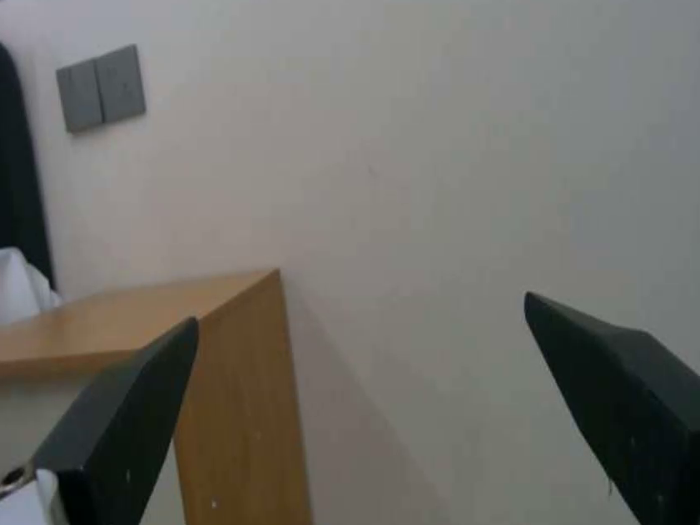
### distance camera the spot at 101,56
Give it in centimetres. Leave out the unit.
71.1

### camera to the spot at 382,25 distance pls
Give it in centimetres. Leave out the unit.
62.7

### What's the range from the camera to the spot at 118,419 in centimetres? Leave out the unit.
8.0

### how far away is the table seen at 240,393 from the camera in this shot
Give it in centimetres. Leave out the unit.
51.8

### Looking at this photo, what's the depth of the spot at 570,180 in centimetres? Leave out the unit.
60.7

### Find the depth of the spot at 255,193. Give it in centimetres. Leave out the unit.
69.4

### Distance, the spot at 255,193 to the table seen at 240,393 in centimetres? Leave out the unit.
27.9

